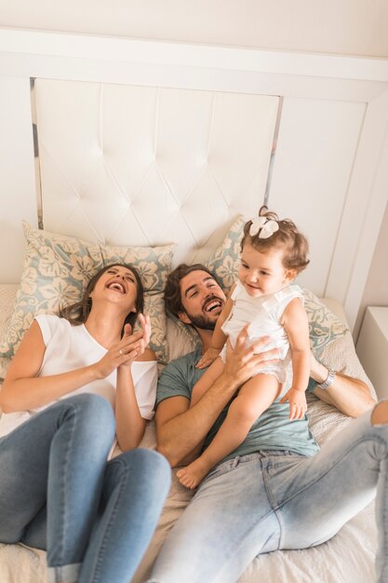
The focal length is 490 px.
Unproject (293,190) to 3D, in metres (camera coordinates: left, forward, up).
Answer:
(-0.41, 2.02, 0.42)

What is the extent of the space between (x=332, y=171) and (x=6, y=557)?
1.73 metres

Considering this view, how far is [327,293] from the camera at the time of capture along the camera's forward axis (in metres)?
2.23

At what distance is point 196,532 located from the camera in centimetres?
113

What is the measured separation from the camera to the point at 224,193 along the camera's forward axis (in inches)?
78.4

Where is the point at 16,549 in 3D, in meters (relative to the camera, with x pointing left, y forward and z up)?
(0.42, 1.16, -0.61)

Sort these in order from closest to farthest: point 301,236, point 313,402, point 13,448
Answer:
1. point 13,448
2. point 301,236
3. point 313,402

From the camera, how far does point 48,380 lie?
1.41m

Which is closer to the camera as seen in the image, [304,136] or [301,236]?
[301,236]

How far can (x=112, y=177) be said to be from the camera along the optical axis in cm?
194

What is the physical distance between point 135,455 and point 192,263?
3.77ft

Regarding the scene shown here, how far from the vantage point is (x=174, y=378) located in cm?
161

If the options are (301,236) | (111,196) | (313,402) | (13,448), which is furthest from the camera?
(111,196)

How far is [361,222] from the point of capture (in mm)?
2064

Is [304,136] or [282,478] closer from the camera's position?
[282,478]

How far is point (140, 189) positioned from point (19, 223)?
1.76ft

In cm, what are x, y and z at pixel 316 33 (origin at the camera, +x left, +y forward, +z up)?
(-46, 182, 96)

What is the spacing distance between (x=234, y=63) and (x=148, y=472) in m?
1.44

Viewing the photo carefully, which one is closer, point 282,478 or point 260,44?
point 282,478

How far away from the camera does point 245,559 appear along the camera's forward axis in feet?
3.73

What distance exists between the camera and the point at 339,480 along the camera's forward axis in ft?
3.78

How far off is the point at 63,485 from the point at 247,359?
2.04ft

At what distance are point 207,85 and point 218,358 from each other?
40.2 inches
